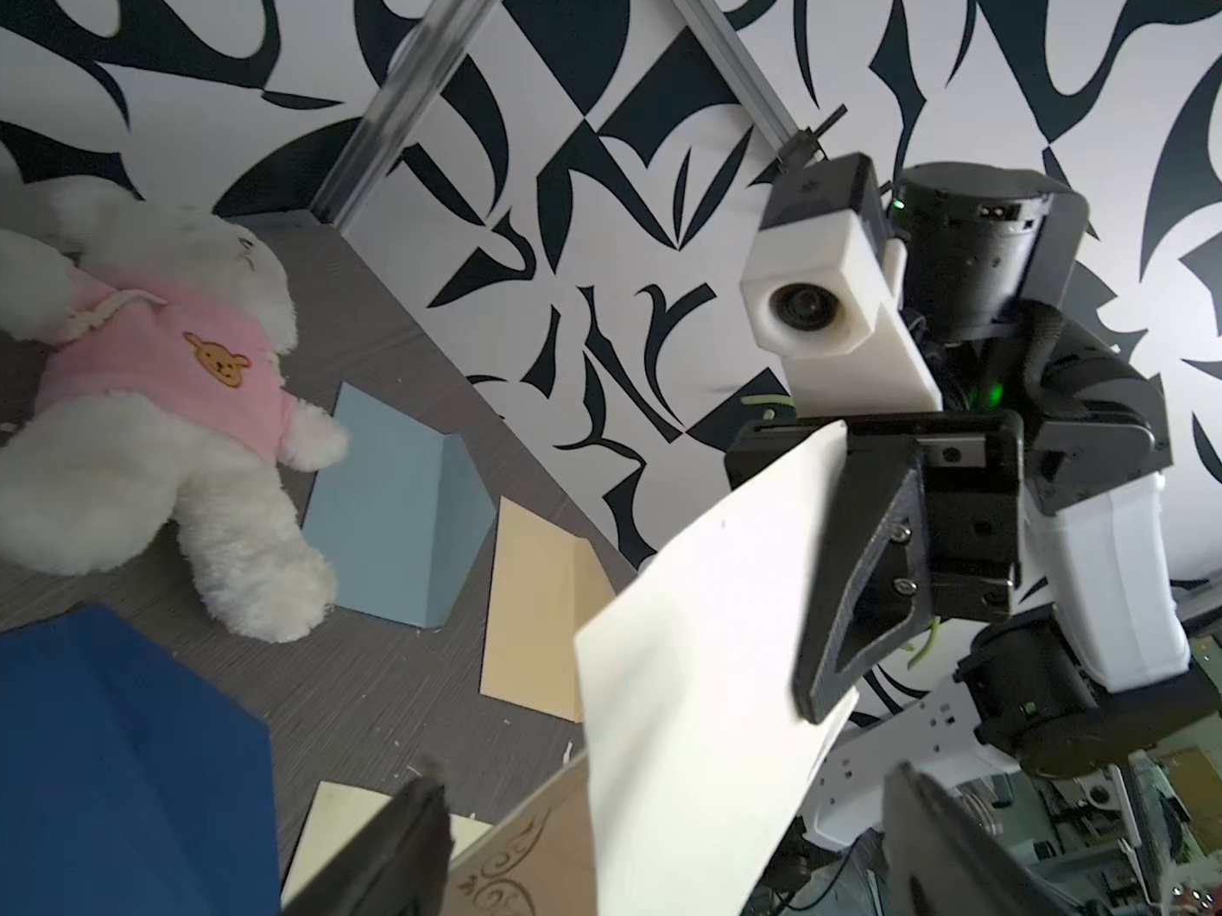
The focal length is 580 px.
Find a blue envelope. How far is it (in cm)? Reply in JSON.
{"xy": [48, 809], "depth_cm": 28.9}
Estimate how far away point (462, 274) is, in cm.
73.1
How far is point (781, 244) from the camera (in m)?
0.163
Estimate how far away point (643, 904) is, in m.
0.100
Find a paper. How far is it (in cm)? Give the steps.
Position in the image: (399, 517)
Edges: (313, 486), (486, 535)
Apparent span = √((486 - 313)² + (535 - 486)²) = 180 px
Actual span ≈ 16.0 cm
Depth = focal length × actual span / apparent span = 580 × 16.0 / 180 = 51.6 cm
